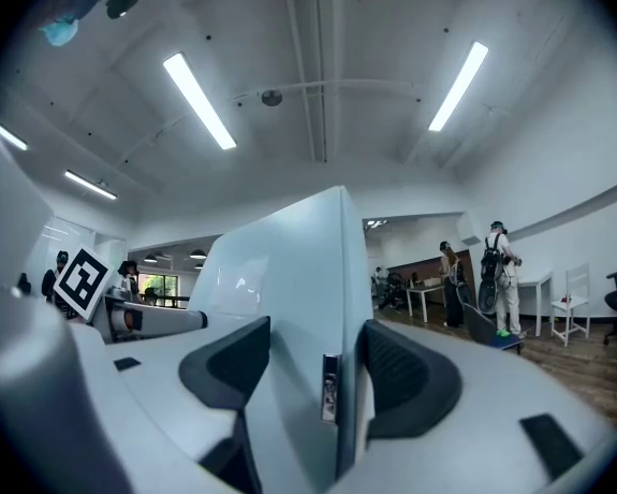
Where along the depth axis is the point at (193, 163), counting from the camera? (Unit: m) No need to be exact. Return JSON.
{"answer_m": 2.9}
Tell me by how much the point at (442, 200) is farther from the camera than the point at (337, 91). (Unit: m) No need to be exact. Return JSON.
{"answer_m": 1.0}
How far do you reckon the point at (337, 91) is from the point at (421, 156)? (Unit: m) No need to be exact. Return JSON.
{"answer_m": 2.3}
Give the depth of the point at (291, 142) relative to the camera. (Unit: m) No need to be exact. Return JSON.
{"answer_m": 2.7}
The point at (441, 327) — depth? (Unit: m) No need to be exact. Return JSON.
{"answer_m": 2.4}
